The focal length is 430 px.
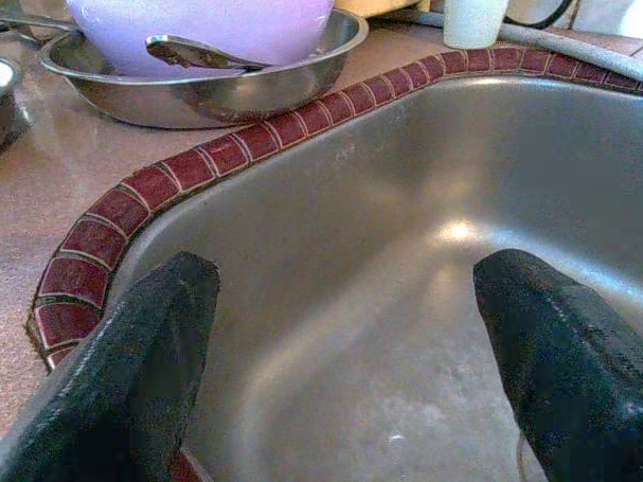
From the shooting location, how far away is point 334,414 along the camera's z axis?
0.842 ft

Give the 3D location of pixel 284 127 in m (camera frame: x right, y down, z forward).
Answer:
(-0.019, -0.058, 0.217)

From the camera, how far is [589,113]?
27.1cm

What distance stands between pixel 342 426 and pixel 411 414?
0.137 feet

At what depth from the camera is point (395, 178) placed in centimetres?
29.9

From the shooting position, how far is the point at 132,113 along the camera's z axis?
0.659 ft

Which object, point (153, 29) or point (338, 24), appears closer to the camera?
point (153, 29)

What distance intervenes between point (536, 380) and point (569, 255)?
285 millimetres

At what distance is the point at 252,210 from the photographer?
0.696 ft

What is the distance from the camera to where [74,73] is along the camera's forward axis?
0.185 metres

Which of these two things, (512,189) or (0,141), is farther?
(512,189)

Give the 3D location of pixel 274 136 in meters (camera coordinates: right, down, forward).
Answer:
(-0.024, -0.053, 0.213)

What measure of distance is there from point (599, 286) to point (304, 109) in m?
0.247

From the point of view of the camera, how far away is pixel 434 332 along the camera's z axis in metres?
0.296

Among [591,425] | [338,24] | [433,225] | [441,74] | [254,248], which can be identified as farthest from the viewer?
[433,225]

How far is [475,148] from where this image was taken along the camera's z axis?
0.311 metres

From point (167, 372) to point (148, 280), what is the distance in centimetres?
1.8

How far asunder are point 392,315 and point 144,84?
212 millimetres

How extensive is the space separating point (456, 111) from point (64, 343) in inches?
10.73

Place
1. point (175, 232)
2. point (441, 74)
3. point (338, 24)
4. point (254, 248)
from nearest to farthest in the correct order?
point (175, 232) → point (254, 248) → point (338, 24) → point (441, 74)

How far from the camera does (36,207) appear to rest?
0.162 metres

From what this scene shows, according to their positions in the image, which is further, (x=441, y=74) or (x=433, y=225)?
(x=433, y=225)

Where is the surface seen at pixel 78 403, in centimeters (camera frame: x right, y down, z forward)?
(-3.2, 2.1, 5.4)
